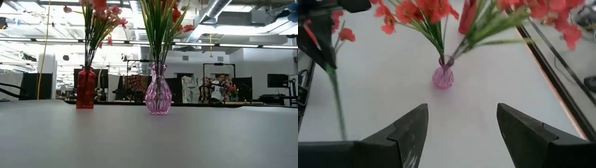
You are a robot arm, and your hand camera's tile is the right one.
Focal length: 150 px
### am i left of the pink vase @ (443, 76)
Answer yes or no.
no

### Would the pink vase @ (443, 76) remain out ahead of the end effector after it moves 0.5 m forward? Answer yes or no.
no

